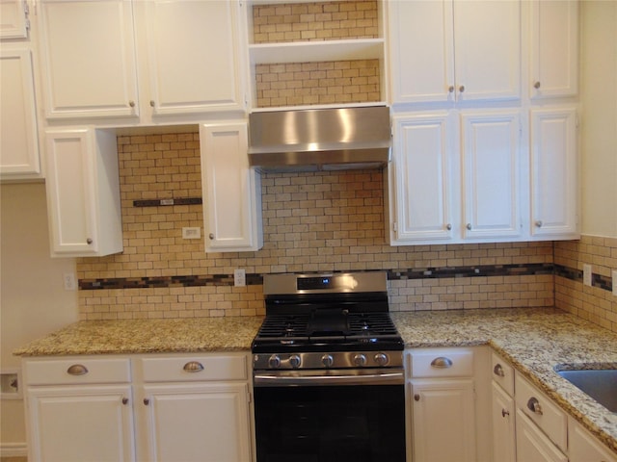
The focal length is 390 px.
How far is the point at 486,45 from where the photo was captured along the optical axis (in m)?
2.12

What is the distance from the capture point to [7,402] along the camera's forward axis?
2662mm

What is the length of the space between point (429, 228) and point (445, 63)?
908 millimetres

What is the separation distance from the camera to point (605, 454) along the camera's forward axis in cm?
114

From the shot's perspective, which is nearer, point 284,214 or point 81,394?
point 81,394

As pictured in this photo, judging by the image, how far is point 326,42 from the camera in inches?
85.8

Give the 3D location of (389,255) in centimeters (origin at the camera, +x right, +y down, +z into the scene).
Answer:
(52, 16, 251)

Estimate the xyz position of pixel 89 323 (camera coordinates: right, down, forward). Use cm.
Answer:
(-140, 59, 251)

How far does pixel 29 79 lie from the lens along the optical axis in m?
2.19

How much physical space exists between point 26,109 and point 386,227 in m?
2.16

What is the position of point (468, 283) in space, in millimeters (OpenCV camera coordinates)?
(1018, 335, 2502)

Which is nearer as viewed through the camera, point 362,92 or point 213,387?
point 213,387

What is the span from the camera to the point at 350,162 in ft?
6.82

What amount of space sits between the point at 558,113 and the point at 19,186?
330 centimetres

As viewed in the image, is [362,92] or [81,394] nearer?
[81,394]

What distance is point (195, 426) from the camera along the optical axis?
2.04 metres

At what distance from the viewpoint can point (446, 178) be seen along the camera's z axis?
7.11 ft

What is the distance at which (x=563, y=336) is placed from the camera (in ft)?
6.24

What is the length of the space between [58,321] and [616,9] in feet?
11.8

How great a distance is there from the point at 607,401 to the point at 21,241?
330cm

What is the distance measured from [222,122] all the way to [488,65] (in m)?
1.49
